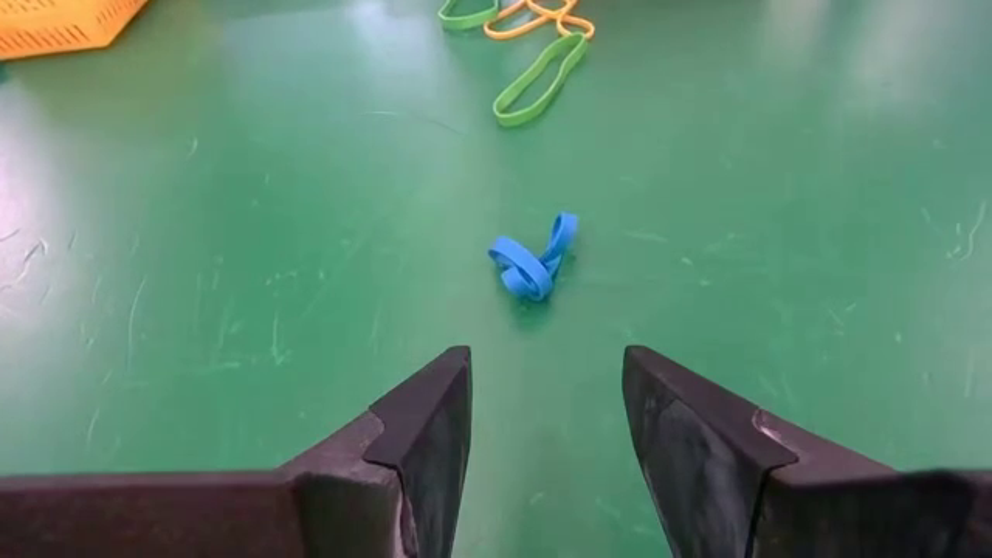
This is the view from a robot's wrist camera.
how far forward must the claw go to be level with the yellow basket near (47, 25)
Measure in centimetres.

28.0 cm

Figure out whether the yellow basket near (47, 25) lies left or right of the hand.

left

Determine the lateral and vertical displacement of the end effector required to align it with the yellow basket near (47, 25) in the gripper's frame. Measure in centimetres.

31.9 cm to the left and 10.5 cm up

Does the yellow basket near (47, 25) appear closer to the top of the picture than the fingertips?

yes

